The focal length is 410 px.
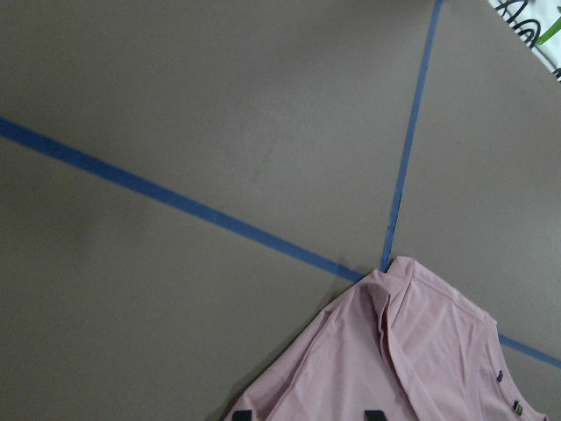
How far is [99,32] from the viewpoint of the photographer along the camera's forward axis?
0.806 feet

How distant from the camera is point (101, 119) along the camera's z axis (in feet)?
0.799

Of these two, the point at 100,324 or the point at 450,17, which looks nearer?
the point at 100,324

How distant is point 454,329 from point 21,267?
0.356 meters

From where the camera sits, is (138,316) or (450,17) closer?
(138,316)

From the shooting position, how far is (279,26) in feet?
1.011

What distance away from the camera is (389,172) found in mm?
357

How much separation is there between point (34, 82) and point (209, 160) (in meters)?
0.108

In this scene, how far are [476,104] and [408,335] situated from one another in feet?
0.810

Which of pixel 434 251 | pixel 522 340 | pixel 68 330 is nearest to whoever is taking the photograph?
pixel 68 330

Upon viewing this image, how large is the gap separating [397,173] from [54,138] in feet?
0.873

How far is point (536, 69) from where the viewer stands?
48.4cm

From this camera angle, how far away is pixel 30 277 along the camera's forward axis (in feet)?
0.728

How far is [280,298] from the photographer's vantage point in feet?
0.974

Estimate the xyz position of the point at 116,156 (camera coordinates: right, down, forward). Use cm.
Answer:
(-10.0, -3.4, 24.7)

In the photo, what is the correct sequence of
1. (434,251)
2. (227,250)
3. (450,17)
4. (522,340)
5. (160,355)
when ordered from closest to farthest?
1. (160,355)
2. (227,250)
3. (434,251)
4. (450,17)
5. (522,340)

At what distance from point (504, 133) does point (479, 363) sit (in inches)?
9.59

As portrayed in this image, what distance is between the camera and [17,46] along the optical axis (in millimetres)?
224

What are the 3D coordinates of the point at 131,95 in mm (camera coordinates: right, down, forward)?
(-92, -73, 253)

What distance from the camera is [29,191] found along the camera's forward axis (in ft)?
0.734

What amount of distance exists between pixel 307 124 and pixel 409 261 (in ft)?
0.497

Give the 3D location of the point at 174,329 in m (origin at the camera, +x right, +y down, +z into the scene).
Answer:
(-0.067, 0.074, 0.259)

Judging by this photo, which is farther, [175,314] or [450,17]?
[450,17]
